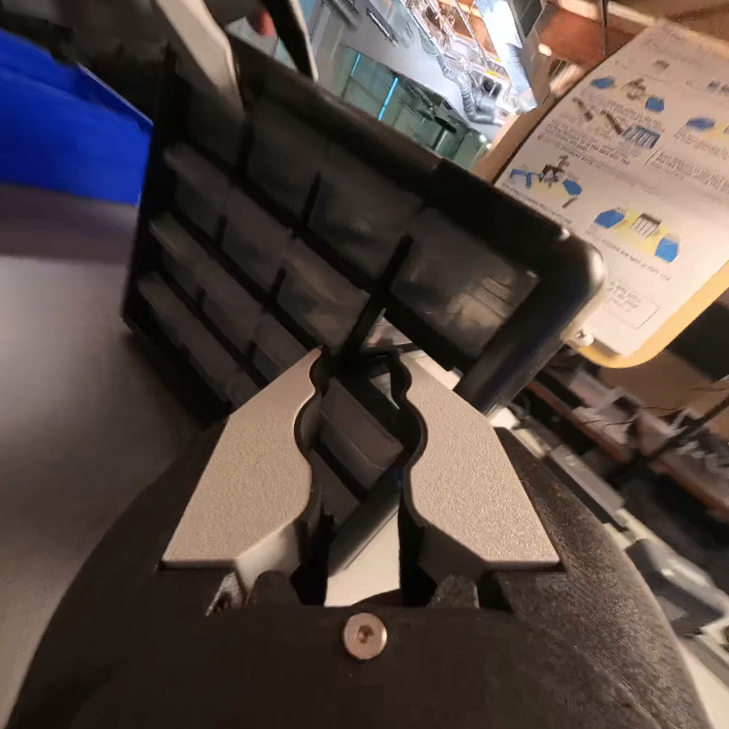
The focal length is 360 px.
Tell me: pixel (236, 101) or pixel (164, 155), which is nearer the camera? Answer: pixel (236, 101)
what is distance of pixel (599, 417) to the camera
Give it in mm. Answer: 1612
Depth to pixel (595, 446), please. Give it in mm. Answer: 1576
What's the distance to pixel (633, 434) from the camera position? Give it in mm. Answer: 1592
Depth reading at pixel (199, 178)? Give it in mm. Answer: 224
